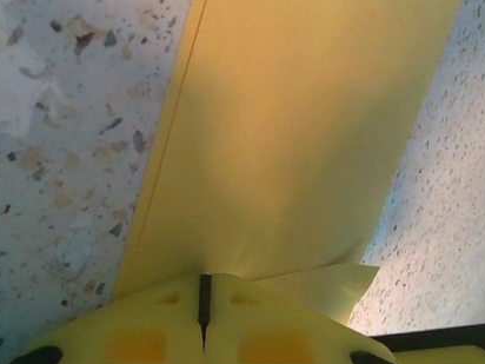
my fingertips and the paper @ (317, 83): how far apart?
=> About 5.2 cm straight-line.
